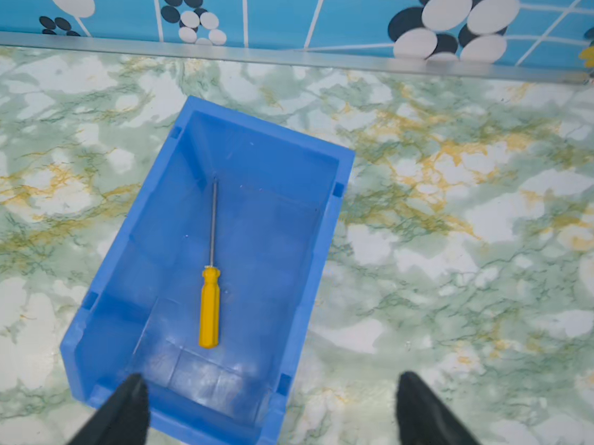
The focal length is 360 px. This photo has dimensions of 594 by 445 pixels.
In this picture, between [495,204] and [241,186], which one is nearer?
[241,186]

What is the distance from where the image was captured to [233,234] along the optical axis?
0.381m

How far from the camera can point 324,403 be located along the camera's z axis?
0.350m

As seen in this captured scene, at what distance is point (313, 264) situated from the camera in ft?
0.888

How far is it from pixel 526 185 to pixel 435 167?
108mm

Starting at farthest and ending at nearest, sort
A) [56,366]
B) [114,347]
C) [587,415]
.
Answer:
[587,415] > [56,366] > [114,347]

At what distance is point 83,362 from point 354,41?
0.474 m

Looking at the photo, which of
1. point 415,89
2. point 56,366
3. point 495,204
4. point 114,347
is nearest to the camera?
point 114,347

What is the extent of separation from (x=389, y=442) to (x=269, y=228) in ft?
0.700

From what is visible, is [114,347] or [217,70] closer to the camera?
[114,347]

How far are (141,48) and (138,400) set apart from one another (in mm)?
494

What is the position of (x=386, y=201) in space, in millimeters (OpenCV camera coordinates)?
(99, -25, 427)

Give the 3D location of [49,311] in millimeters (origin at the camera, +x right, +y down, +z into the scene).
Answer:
(-249, 83, 334)

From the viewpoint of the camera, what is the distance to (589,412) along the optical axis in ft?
1.280

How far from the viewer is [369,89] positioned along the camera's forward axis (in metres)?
0.474

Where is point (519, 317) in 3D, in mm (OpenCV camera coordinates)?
(224, 89, 410)

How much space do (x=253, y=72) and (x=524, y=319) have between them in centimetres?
40.1

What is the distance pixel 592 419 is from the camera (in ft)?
1.275

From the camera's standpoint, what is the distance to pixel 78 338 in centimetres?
23.0

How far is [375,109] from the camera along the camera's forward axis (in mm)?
466

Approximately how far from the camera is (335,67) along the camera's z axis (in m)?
0.479

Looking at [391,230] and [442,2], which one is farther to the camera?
[442,2]

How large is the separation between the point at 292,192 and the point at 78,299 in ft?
0.794
